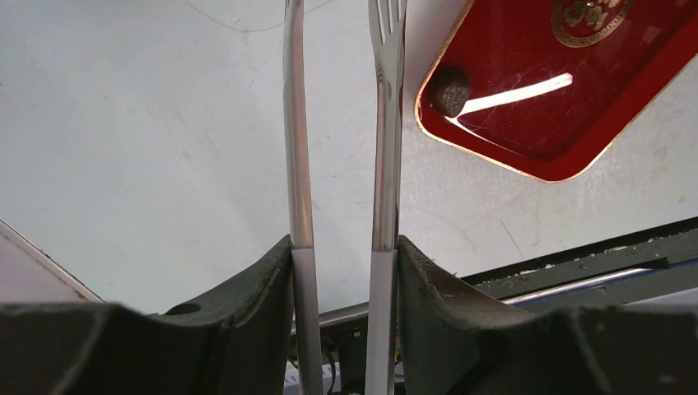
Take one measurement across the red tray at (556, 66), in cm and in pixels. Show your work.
Actual size ≈ 17.9 cm
Opposite edges: (419, 90), (660, 90)
Apparent size = 660 - 419 = 241 px
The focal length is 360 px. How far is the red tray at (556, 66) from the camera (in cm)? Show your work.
Distance from the camera = focal length × actual size / apparent size = 360 × 17.9 / 241 = 26.7 cm
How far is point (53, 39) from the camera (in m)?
0.216
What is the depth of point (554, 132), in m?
0.290
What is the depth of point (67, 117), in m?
0.247
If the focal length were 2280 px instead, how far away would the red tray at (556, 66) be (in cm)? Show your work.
Distance from the camera = focal length × actual size / apparent size = 2280 × 17.9 / 241 = 169.3 cm
